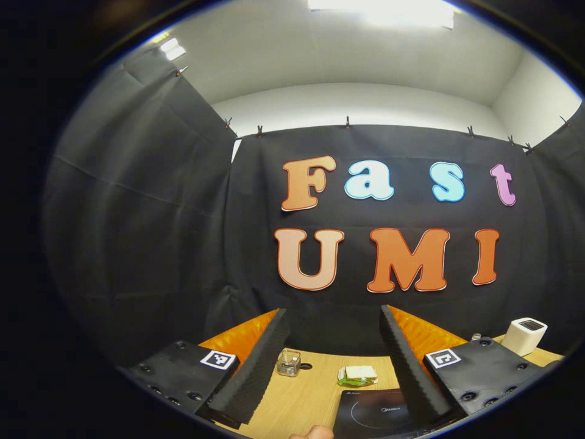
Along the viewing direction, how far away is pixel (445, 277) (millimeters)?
Around 587 millimetres.
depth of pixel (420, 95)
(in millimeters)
Around 1407 millimetres.
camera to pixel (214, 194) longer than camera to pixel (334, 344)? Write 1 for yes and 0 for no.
1
